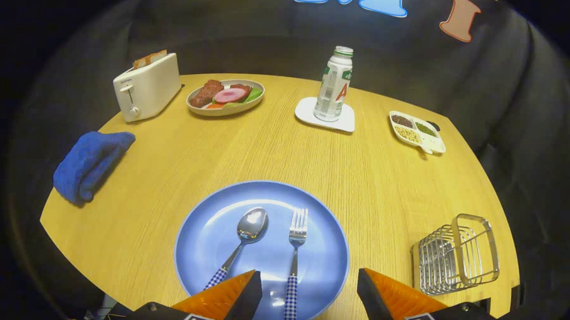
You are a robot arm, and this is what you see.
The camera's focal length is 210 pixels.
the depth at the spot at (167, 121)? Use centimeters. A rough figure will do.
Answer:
45 cm
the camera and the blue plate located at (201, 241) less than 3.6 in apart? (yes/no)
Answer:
no
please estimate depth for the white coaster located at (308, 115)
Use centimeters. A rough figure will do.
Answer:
45 cm
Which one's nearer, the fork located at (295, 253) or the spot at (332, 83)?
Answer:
the fork located at (295, 253)
